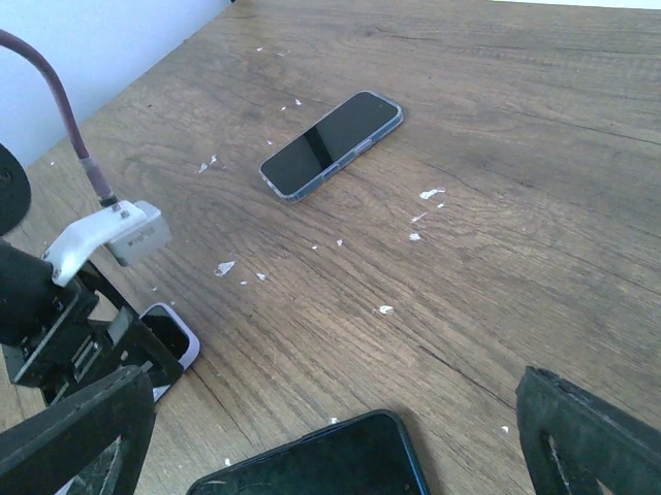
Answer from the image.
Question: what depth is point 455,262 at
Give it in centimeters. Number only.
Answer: 30.0

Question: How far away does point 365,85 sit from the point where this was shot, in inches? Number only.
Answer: 18.4

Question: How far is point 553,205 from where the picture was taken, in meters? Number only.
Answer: 0.300

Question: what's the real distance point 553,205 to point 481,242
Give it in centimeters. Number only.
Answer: 6.0

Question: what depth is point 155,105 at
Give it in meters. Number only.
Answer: 0.621

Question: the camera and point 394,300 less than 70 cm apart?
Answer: Yes.

